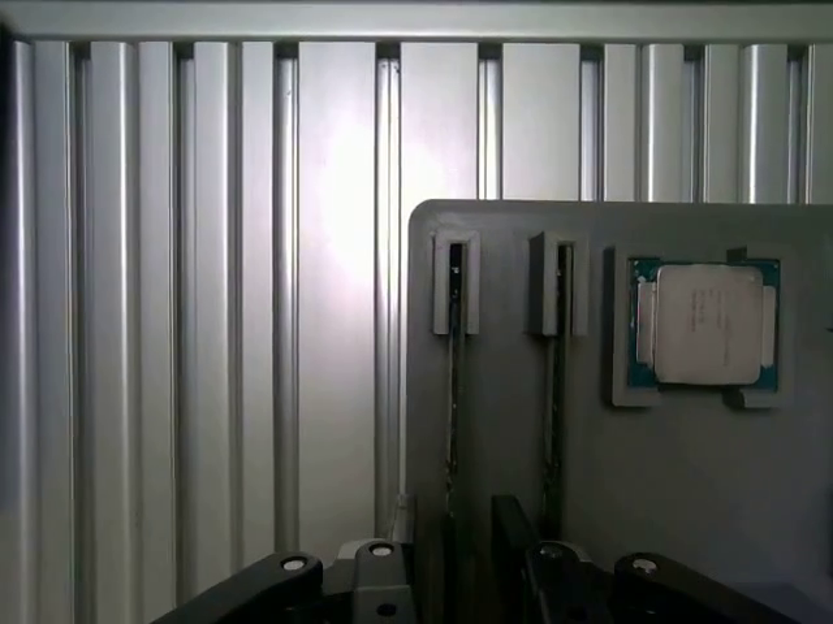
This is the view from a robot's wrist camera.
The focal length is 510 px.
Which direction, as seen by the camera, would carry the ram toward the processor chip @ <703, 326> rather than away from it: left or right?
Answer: right
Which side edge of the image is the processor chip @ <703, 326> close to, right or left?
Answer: right
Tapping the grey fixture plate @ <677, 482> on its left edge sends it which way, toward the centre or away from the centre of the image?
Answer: away from the centre
